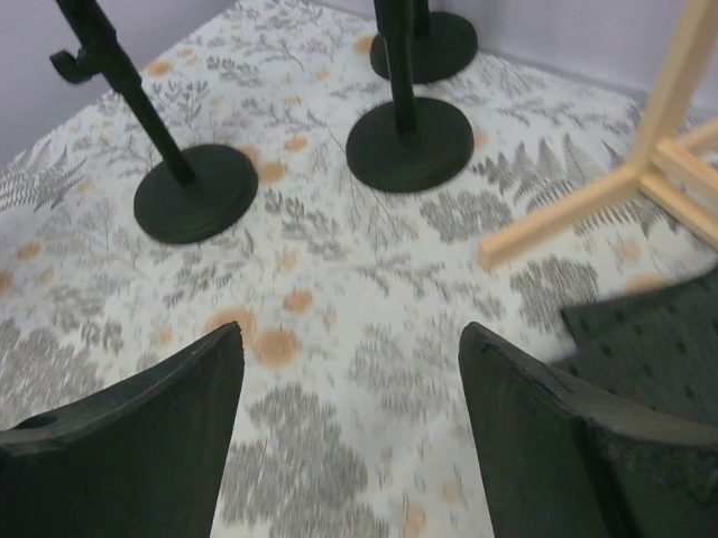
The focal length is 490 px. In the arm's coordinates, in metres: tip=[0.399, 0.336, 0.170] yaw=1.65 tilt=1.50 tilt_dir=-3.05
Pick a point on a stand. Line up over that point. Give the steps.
Stand: at (194, 198)
Where the gripper would land: (404, 468)
Error right in the picture ≈ -0.161 m
Error up in the picture ≈ 0.220 m
Picture right, in the arm's axes = (cos(yaw), sin(yaw)) = (cos(1.65), sin(1.65)) = (-0.079, 0.997)
Picture up, in the arm's axes = (-sin(yaw), cos(yaw)) = (-0.997, -0.079)
Move = error right · picture right + error up · picture up = -0.161 · (-0.079, 0.997) + 0.220 · (-0.997, -0.079) = (-0.207, -0.178) m
Goal = tip + move = (0.399, 0.336) + (-0.207, -0.178) = (0.192, 0.158) m
Distance to move = √((-0.207)² + (-0.178)²) = 0.273 m
Already lined up (within 0.02 m)? 0.273 ≥ 0.02, so no
